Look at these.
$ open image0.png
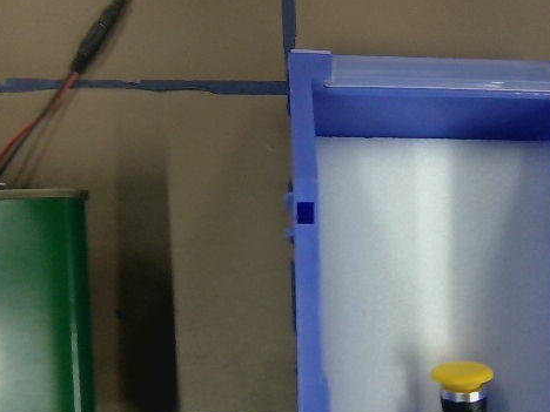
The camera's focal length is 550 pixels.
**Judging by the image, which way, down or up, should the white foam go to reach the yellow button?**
Down

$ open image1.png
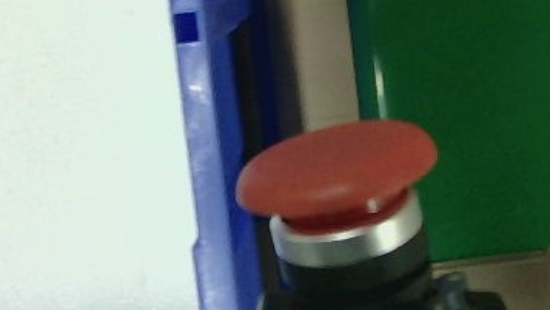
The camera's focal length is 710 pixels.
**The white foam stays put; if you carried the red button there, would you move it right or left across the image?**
Left

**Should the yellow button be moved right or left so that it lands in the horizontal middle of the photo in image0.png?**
Left

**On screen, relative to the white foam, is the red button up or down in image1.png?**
Down

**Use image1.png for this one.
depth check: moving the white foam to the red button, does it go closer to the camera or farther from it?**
Closer

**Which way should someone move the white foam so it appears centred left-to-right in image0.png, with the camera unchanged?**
Left

